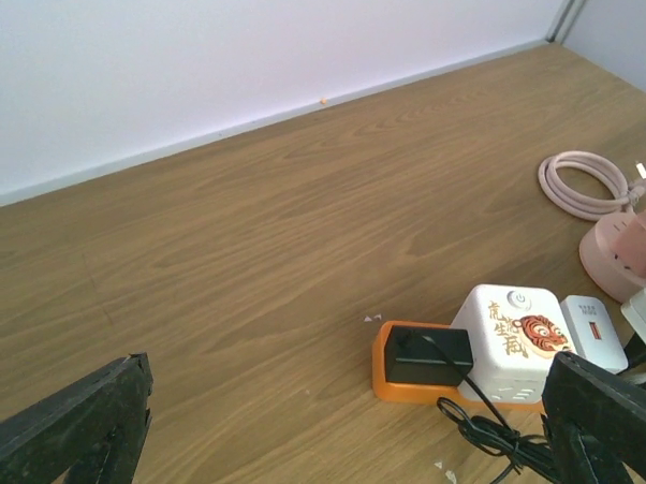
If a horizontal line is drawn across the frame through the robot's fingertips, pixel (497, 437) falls below it.
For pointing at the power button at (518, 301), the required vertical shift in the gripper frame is down.
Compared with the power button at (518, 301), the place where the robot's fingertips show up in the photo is lower.
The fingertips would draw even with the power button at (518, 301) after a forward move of 14.5 cm.
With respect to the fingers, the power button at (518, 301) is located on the right.
